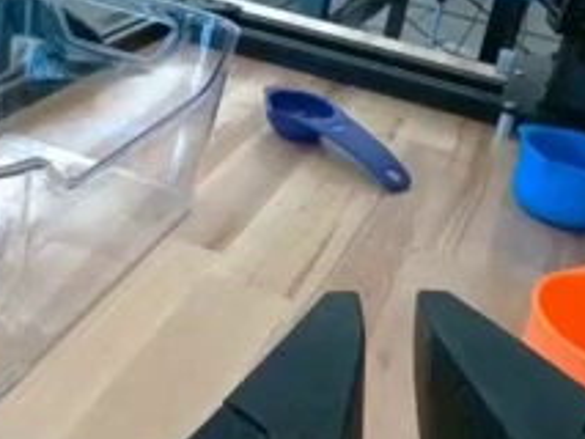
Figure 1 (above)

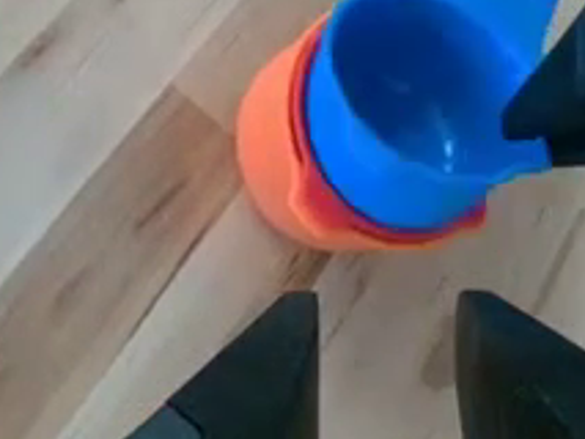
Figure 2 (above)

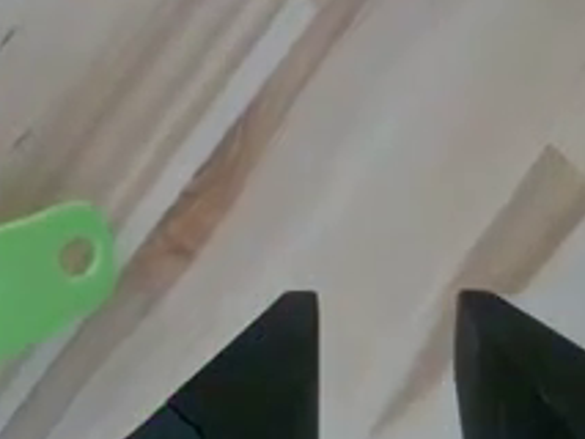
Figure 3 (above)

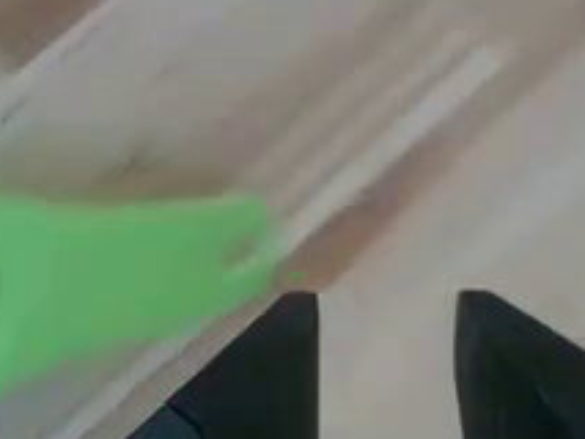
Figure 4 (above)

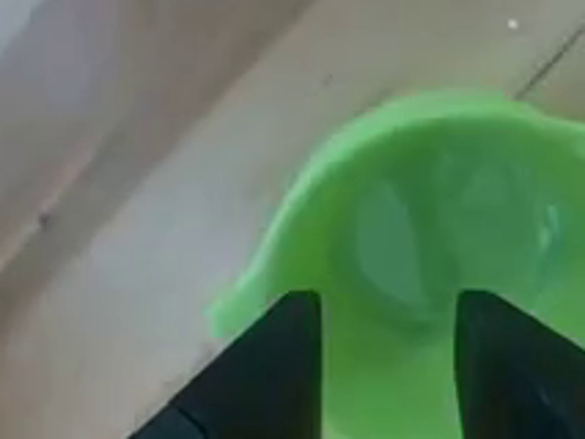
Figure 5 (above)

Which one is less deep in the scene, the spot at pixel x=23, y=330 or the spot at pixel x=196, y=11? The spot at pixel x=196, y=11.
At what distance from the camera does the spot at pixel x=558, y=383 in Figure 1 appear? Approximately 3.2 in.
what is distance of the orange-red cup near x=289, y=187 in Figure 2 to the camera Approximately 11.3 in.
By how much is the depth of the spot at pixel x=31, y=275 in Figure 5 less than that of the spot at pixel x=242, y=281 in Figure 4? 2.3 in.
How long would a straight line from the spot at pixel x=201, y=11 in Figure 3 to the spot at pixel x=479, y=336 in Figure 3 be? Approximately 7.1 in.
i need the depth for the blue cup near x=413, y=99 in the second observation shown Approximately 11.7 in.
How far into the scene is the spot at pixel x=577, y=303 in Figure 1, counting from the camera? Approximately 16.2 in.
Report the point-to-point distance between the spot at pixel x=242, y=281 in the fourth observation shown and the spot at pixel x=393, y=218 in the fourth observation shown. Approximately 2.2 in.
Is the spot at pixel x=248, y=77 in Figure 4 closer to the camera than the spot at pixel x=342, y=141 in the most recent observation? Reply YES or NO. NO.
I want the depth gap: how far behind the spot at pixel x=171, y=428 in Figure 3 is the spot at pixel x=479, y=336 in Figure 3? Approximately 0.9 in.
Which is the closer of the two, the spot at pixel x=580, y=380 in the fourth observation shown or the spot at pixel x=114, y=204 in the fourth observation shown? The spot at pixel x=580, y=380 in the fourth observation shown.
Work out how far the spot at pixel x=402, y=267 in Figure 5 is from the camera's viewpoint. Approximately 6.6 in.
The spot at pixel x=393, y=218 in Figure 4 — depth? Approximately 10.6 in.
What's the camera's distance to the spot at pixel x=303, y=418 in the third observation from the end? Approximately 3.2 in.
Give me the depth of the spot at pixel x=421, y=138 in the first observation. Approximately 27.2 in.
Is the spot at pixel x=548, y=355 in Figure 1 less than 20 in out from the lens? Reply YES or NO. YES.
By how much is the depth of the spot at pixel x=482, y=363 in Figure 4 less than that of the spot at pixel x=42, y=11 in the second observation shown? 8.2 in.
